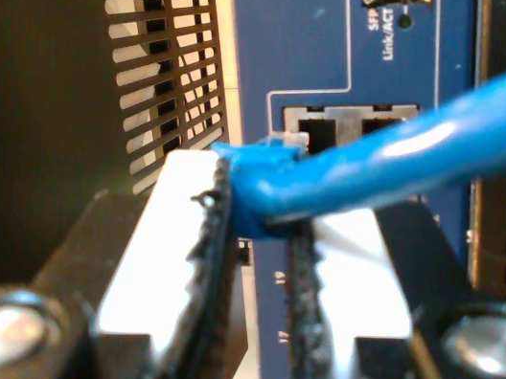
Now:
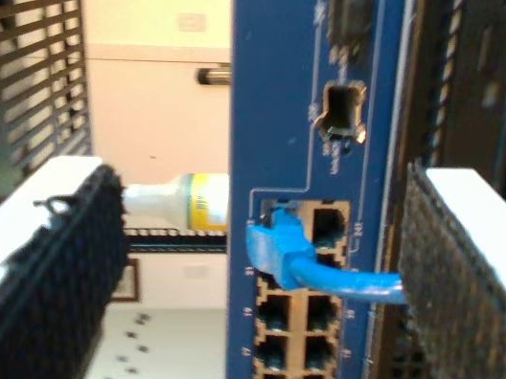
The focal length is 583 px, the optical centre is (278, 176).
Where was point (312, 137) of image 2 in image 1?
[350, 1]
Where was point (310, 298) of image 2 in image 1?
hidden
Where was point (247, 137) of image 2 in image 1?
[255, 10]
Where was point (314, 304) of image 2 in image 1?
hidden
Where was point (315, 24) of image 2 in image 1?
out of view
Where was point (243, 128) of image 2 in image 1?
out of view
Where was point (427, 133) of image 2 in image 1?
out of view
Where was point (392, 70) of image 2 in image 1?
out of view
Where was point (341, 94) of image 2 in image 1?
out of view
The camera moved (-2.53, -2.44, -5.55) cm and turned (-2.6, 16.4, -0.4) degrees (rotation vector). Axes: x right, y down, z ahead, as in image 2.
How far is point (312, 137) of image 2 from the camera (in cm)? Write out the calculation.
Same point in image 1: (350, 1)
Lens distortion: small
Without the rotation = (350, 1) rotated by (2.6, -16.4, 0.4) degrees = (183, -30)
Disparity in y = -30 - 137 = -167 px
Pixels from centre = -30 - 176 = -206 px
Depth = (focal length * move down - pixels from centre * move ahead) / disparity = (583 * (-2.44) - (-206) * (-5.55)) / (-167) = (-1422.52 - 1143.3) / (-167) = -2565.82 / (-167) = 15.4 cm
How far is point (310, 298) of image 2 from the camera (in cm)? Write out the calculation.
Same point in image 1: hidden, so can't triangulate
Depth by eye: about 17.9 cm
